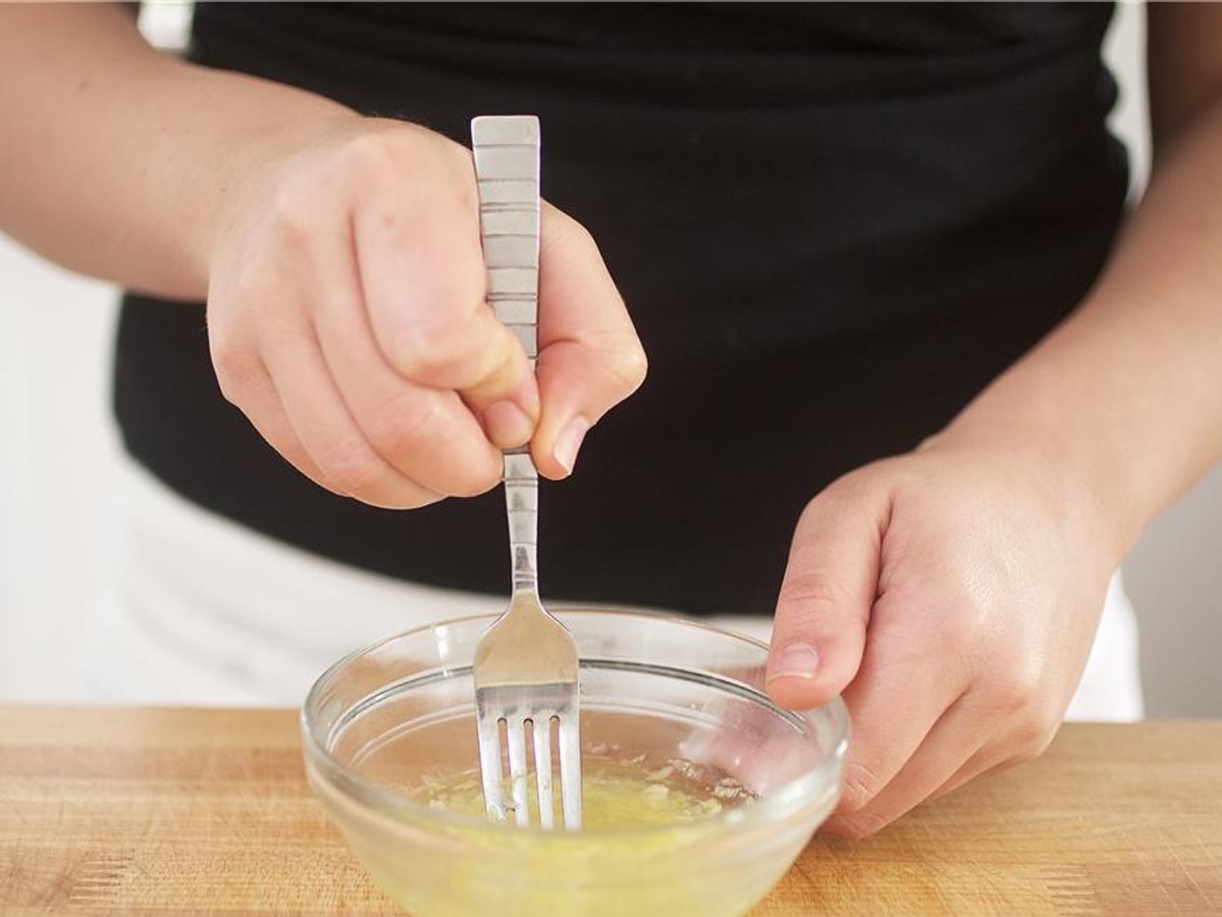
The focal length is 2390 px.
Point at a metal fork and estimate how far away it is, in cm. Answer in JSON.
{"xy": [525, 630], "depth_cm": 65.4}
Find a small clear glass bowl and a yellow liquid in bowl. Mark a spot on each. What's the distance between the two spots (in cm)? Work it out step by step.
Small clear glass bowl: at (591, 867), depth ≈ 57.0 cm
Yellow liquid in bowl: at (591, 869), depth ≈ 57.0 cm
Gap in the image plane ≈ 0.0 cm
Depth gap = 57.0 − 57.0 = 0.0 cm
Straight-line distance = √(gap in the image plane² + depth gap²) = √(0.0² + 0.0²) = 0.0 cm
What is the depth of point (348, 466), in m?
0.59
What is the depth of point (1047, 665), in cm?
66.8
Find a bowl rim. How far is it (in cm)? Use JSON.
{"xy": [725, 817], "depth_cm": 57.6}
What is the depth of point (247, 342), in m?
0.59
